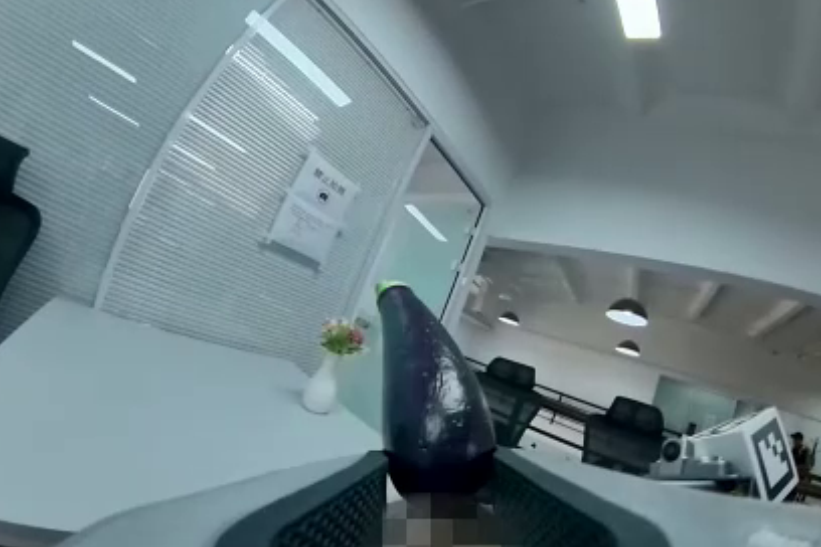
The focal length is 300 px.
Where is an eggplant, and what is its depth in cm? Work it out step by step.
Pixel: (427, 391)
Edges: (383, 390), (477, 386)
Apparent size = √((477 − 383)² + (390 − 386)²) = 94 px
Real size ≈ 3.7 cm
Depth = focal length × real size ÷ apparent size = 300 × 3.7 ÷ 94 = 11.8 cm
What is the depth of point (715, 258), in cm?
164.0
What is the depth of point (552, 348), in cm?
638.4
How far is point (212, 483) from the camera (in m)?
0.392
